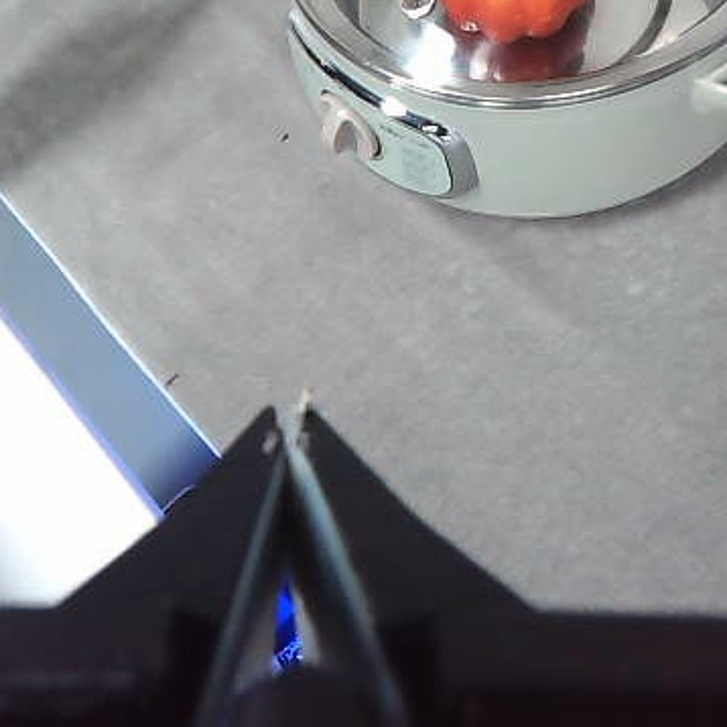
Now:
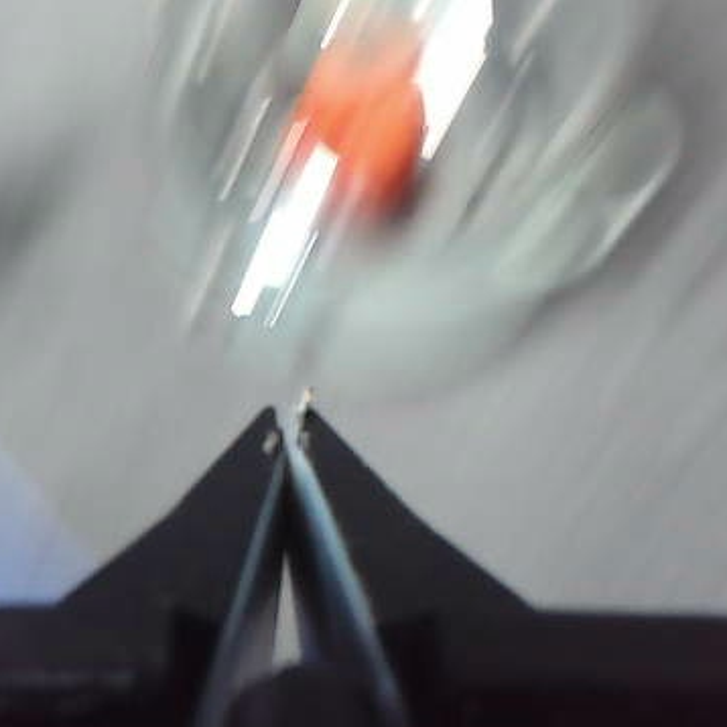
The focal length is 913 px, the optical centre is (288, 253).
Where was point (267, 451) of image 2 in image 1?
on the gripper
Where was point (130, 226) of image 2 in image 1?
[247, 73]
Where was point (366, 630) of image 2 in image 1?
on the gripper
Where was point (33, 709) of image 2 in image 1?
on the gripper
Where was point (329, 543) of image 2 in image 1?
on the gripper
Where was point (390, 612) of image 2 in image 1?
on the gripper
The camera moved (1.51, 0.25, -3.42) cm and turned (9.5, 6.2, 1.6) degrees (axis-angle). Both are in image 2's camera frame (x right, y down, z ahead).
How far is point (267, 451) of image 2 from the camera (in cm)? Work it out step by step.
Same point in image 1: it moves with the camera, so can't triangulate
Depth by eye ≈ 11.2 cm
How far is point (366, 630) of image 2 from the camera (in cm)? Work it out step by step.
Same point in image 1: it moves with the camera, so can't triangulate
Depth by eye ≈ 7.8 cm
